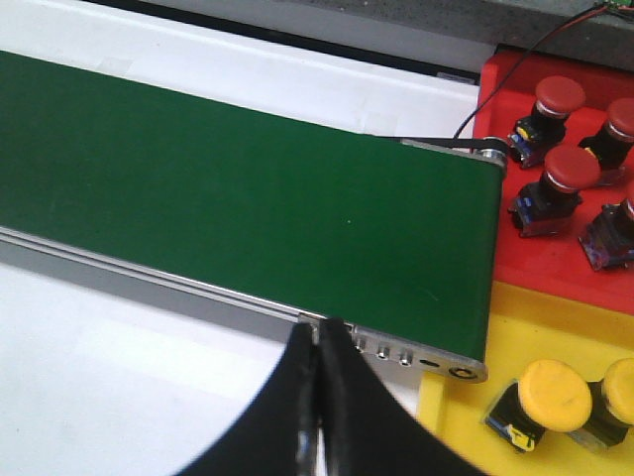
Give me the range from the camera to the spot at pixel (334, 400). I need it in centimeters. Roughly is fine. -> about 8 cm
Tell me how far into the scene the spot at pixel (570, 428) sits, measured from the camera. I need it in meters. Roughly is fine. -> about 0.26 m
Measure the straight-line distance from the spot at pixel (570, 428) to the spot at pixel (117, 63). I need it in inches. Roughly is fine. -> about 20 in
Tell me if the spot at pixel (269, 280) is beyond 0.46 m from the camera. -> nope
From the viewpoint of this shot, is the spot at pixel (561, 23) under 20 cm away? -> nope
